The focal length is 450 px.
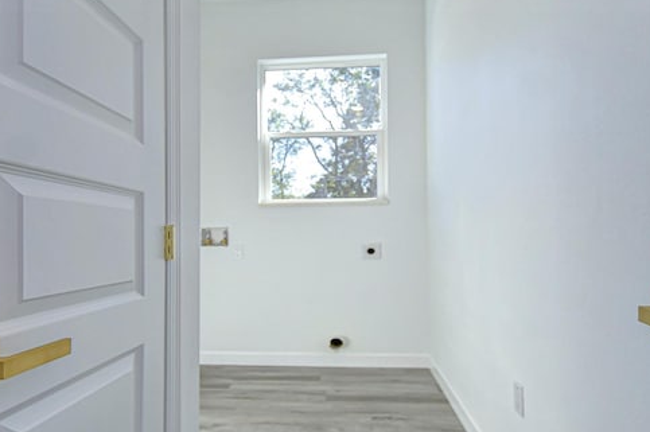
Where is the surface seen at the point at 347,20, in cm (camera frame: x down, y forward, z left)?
(-147, 346, -17)

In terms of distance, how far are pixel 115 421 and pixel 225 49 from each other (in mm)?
3137

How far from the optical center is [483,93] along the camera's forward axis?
2.05 meters

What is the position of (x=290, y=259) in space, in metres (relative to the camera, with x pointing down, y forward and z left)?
(0.33, 3.44, 0.27)

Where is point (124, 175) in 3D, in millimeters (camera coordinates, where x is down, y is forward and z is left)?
(-85, 935, 424)

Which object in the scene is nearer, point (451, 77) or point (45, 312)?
point (45, 312)

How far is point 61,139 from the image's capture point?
731mm

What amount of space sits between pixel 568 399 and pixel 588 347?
0.20 m

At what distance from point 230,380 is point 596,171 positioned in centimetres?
263

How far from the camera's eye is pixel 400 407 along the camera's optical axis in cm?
259

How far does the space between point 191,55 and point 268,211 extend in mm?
2217

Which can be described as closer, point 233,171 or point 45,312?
point 45,312

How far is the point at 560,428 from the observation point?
1319 millimetres

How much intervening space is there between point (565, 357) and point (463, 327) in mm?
1171

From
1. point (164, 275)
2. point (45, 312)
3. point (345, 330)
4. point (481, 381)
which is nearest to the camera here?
point (45, 312)

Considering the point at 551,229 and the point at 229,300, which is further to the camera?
the point at 229,300

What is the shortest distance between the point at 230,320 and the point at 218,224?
2.48ft

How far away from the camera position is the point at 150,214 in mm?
1047

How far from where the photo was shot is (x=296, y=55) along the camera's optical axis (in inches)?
137

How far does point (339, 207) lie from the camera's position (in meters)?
3.43

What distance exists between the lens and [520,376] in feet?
5.35

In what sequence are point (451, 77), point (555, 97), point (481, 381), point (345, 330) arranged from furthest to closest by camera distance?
point (345, 330), point (451, 77), point (481, 381), point (555, 97)

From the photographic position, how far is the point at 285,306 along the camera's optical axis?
11.3 feet
